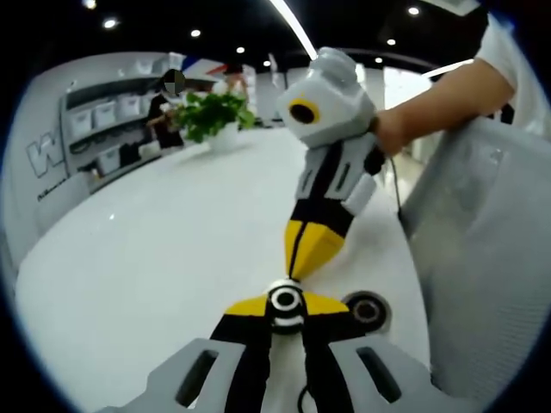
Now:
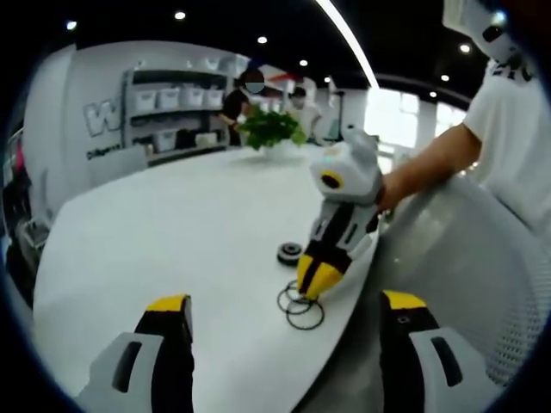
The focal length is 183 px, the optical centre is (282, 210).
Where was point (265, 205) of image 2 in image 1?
[217, 210]
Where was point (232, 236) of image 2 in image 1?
[174, 283]
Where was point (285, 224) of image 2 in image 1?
[255, 238]
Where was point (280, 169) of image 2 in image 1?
[230, 158]
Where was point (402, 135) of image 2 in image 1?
hidden
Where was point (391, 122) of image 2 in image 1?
hidden
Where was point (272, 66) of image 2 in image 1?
[208, 59]
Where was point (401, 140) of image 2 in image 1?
hidden
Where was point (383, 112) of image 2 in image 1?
hidden
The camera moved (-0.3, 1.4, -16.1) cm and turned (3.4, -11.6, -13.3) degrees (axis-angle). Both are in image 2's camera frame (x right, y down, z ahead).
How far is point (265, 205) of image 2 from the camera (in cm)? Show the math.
Match in image 1: (217, 210)
Lens distortion: small
Corrected for the turn = (217, 210) rotated by (-3.4, 11.6, 13.3) degrees = (257, 210)
Parallax in x = 257 - 265 = -8 px, too small to triangulate
Depth by eye ≈ 46.6 cm
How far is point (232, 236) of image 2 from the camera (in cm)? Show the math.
Match in image 1: (174, 283)
Lens distortion: too large to triangulate
Depth by eye ≈ 33.6 cm
